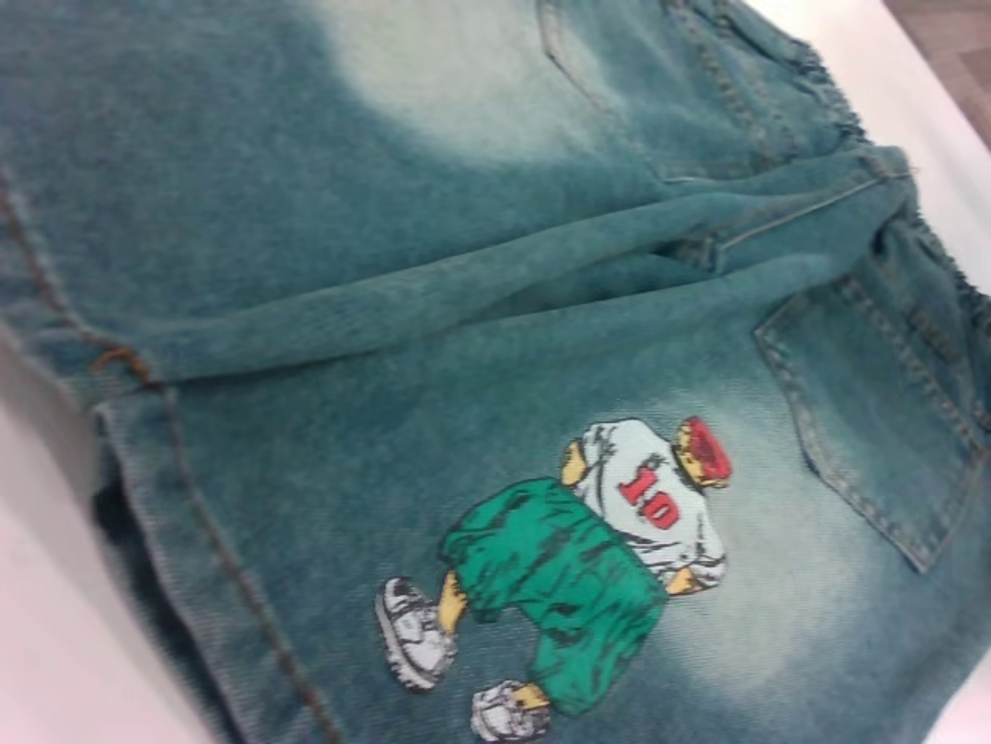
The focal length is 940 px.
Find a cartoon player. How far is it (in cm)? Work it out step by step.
Pixel: (586, 551)
Opposite edges: (502, 493), (636, 651)
Span in pixels = √((636 − 502)² + (651 − 493)²) = 207 px
True span ≈ 5.6 cm
Depth = focal length × true span ÷ span in pixels = 940 × 5.6 ÷ 207 = 25.4 cm
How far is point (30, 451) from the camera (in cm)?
18.4
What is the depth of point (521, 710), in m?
0.223
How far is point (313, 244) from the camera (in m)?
0.252
